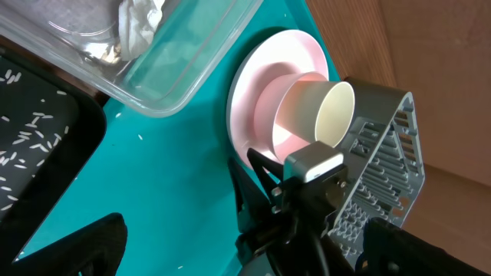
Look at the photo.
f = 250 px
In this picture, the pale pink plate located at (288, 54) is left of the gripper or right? Right
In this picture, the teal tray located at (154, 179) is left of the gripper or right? Left
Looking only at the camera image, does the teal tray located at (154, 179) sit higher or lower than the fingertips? Higher
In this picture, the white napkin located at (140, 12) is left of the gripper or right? Left
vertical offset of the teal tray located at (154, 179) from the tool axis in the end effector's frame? Down by 8.0 cm
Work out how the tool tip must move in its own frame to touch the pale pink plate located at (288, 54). Right by 5.3 cm, up by 3.0 cm, forward by 25.1 cm
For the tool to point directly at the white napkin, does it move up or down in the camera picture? Up
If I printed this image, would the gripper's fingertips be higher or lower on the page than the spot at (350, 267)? Higher
